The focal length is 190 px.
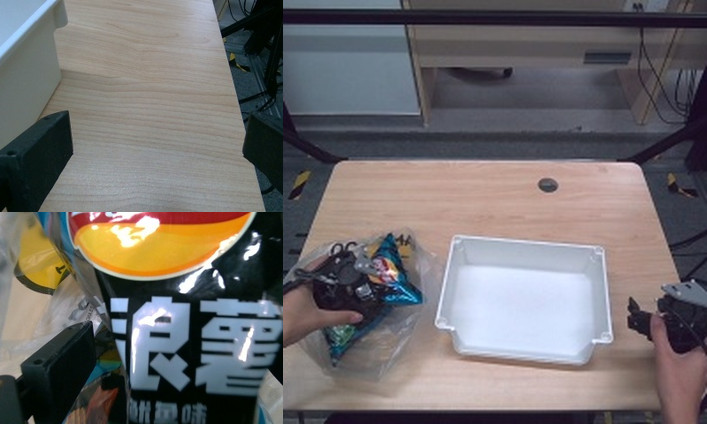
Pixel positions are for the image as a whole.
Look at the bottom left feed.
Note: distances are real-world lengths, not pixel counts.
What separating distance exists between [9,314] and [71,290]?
0.238 feet

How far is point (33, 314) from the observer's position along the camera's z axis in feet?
0.624

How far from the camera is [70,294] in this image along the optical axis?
17.8cm

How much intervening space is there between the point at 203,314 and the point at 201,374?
13 mm

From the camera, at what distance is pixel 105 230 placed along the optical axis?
47 mm

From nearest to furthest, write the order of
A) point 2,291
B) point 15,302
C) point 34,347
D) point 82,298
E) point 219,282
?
point 219,282
point 2,291
point 34,347
point 82,298
point 15,302

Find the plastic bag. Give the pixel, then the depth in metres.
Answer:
(41,265), 0.159 metres

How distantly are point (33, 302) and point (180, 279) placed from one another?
0.185 meters

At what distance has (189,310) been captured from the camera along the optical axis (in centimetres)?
4.1

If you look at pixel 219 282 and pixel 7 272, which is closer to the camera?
pixel 219 282

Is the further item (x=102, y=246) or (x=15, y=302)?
(x=15, y=302)

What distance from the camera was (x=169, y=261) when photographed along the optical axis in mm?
43

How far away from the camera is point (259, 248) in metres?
0.039

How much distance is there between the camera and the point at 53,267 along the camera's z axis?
17.2cm

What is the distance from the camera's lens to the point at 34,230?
0.146m

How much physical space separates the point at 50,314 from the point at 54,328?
0.014 meters

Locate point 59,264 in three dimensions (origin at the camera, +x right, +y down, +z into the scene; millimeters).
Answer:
(-70, -46, 172)

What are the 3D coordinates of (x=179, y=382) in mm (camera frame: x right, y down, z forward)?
(8, 14, 41)
